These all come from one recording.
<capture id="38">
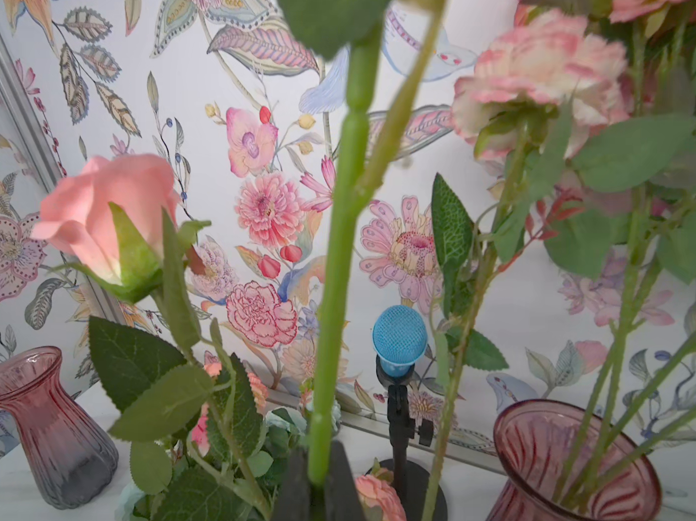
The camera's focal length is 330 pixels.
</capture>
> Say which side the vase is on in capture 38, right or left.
Left
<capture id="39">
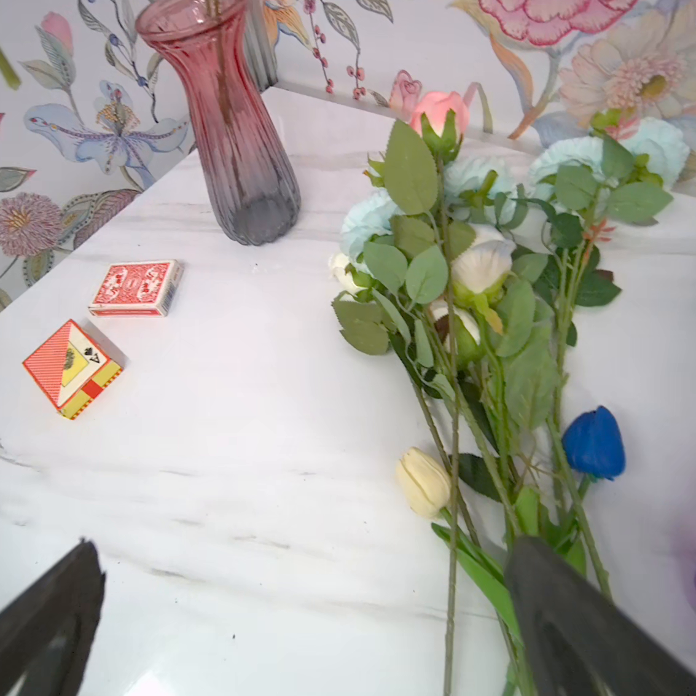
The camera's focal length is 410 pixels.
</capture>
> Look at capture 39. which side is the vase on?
Left
